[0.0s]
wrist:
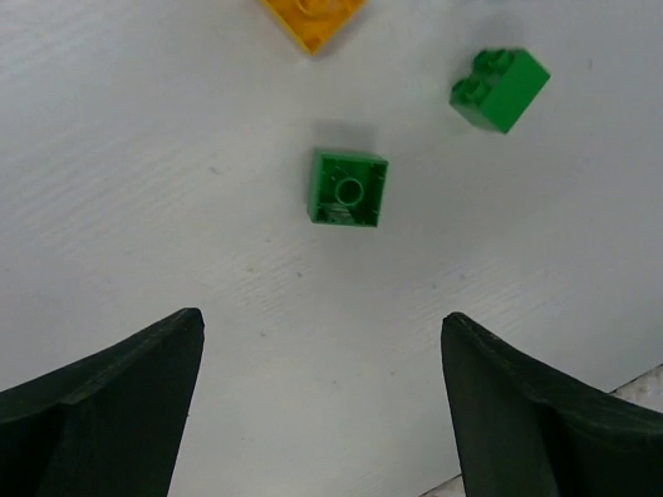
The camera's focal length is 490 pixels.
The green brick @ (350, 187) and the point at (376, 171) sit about 15mm from each other.
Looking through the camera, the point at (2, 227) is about 222mm away.
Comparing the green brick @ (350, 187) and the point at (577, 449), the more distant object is the green brick @ (350, 187).
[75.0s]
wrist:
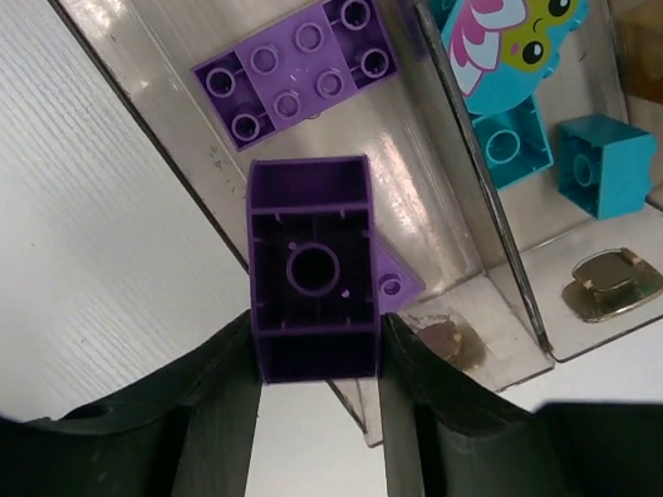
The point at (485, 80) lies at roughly 160mm from the camera.
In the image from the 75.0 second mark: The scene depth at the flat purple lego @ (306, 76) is 163mm.
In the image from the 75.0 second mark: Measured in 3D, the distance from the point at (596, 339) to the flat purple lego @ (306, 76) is 141mm.
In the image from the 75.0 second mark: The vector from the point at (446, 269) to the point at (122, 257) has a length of 146mm.
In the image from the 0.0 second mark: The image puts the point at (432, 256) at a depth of 274mm.
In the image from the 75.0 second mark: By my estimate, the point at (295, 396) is 260mm from the camera.
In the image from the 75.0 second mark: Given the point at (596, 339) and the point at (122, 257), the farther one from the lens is the point at (122, 257).
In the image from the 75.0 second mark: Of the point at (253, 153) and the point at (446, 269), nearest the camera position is the point at (253, 153).
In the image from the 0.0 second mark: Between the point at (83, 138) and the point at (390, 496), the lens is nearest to the point at (83, 138).
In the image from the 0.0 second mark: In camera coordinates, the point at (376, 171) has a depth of 234mm.
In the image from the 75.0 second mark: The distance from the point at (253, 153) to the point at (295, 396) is 133mm.
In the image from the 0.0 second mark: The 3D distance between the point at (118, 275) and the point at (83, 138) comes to 66mm.
